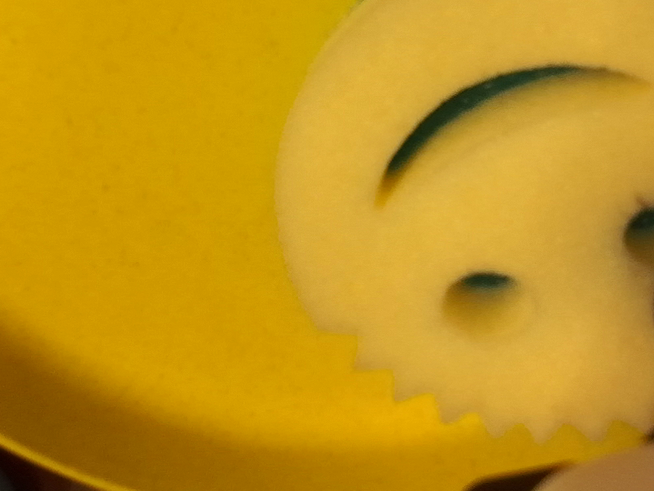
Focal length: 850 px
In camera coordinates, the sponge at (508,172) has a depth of 14 centimeters.
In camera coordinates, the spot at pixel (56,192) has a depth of 20 centimeters.
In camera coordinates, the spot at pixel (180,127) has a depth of 19 centimeters.
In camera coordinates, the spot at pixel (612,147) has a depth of 14 centimeters.
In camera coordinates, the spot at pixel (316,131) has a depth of 15 centimeters.
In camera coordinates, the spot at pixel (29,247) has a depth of 20 centimeters.
